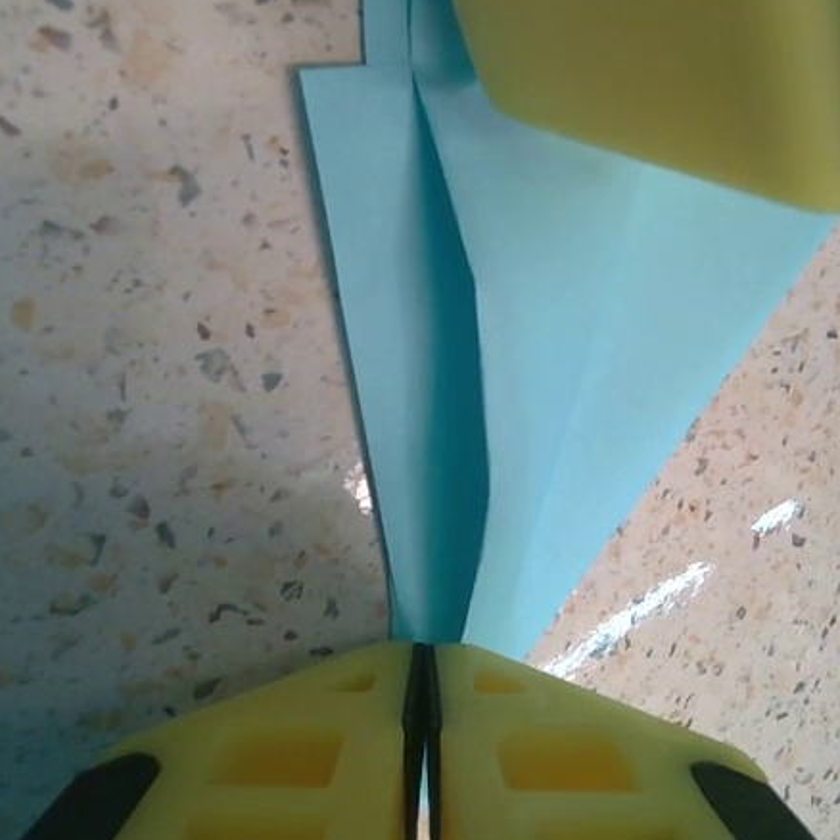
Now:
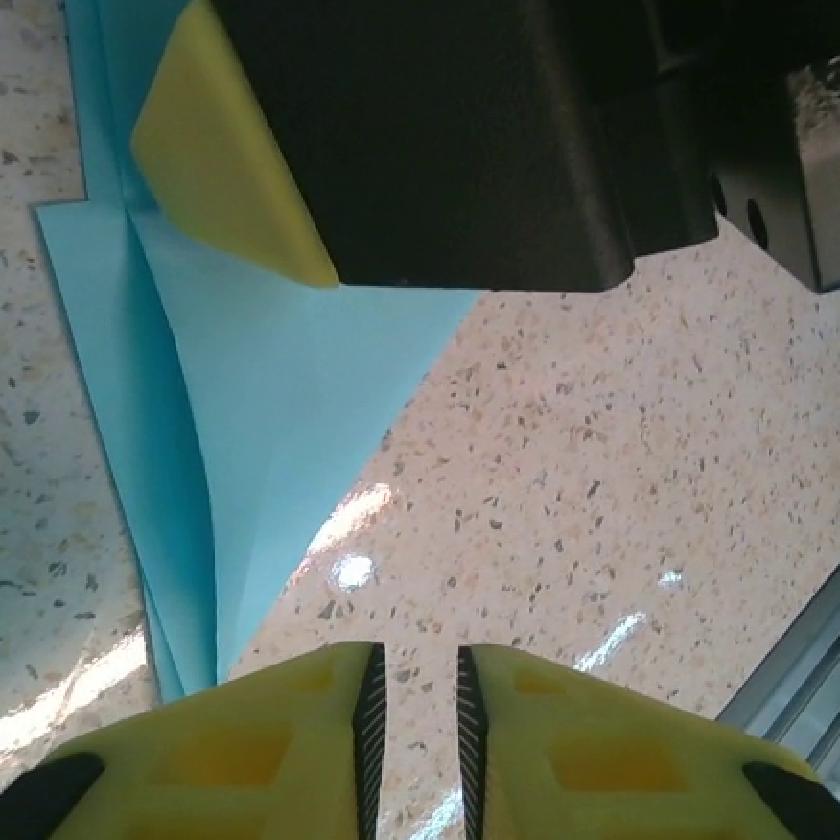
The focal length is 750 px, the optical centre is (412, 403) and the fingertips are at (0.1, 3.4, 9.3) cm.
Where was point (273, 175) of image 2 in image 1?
out of view
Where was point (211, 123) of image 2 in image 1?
out of view
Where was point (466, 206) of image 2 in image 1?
out of view
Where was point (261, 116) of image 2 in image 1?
out of view
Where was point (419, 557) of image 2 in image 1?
[709, 580]
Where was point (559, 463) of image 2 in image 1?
out of view
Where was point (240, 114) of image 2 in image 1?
out of view
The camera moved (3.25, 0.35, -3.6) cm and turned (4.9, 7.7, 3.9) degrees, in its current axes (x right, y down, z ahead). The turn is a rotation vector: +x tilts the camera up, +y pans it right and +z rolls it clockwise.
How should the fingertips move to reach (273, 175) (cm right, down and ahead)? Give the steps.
Match in image 1: out of view, so can't triangulate
Depth by eye ≈ 8.6 cm
Right of the camera = (x - centre x) · depth / focal length = (273 - 412) · 8.6 / 750 = -1.6 cm
Down from the camera = (y - centre y) · depth / focal length = (175 - 403) · 8.6 / 750 = -2.6 cm
Offset = (right, down, depth) - fingertips = (-1.6, -2.6, 8.6) - (0.1, 3.4, 9.3) = (-1.7, -6.0, -0.7) cm
Between the fingers? no
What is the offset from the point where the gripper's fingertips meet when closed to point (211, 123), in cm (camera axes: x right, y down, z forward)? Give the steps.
Match in image 1: out of view, so can't triangulate
Depth by eye ≈ 8.7 cm
Right of the camera = (x - centre x) · depth / focal length = (211 - 412) · 8.7 / 750 = -2.3 cm
Down from the camera = (y - centre y) · depth / focal length = (123 - 403) · 8.7 / 750 = -3.2 cm
Offset = (right, down, depth) - fingertips = (-2.3, -3.2, 8.7) - (0.1, 3.4, 9.3) = (-2.4, -6.6, -0.6) cm
Between the fingers? no
